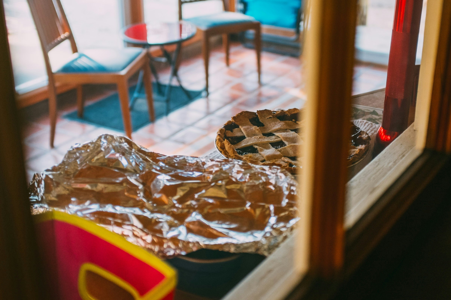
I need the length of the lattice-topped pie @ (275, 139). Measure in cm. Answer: 29
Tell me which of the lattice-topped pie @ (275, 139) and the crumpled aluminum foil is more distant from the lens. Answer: lattice-topped pie
